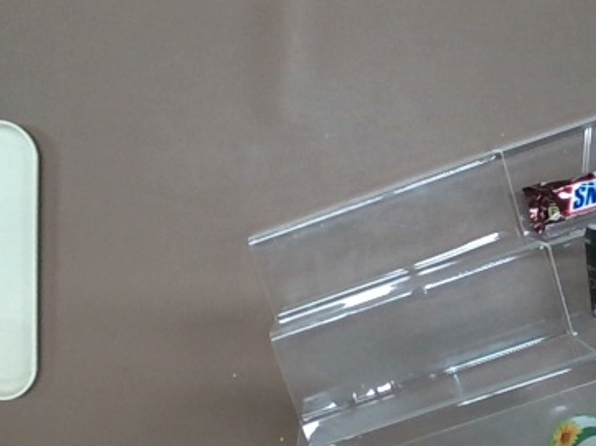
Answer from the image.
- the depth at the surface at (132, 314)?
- Roughly 605 millimetres.
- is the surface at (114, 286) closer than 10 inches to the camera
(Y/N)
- N.
